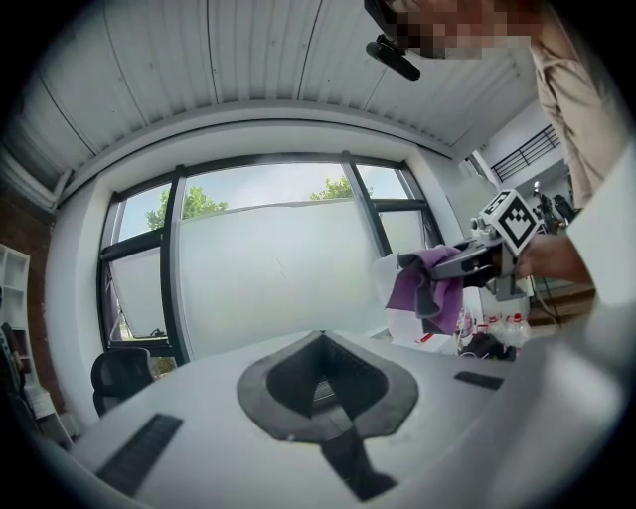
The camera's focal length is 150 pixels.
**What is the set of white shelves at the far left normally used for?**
It is normally used for storing or displaying things.

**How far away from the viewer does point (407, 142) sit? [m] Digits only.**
1.460

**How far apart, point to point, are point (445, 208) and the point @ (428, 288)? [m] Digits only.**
1.769

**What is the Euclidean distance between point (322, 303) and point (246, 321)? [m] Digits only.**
0.541

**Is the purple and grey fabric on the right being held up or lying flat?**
Being held up

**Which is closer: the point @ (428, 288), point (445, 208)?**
point @ (428, 288)

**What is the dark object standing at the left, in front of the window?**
It is a black office chair.

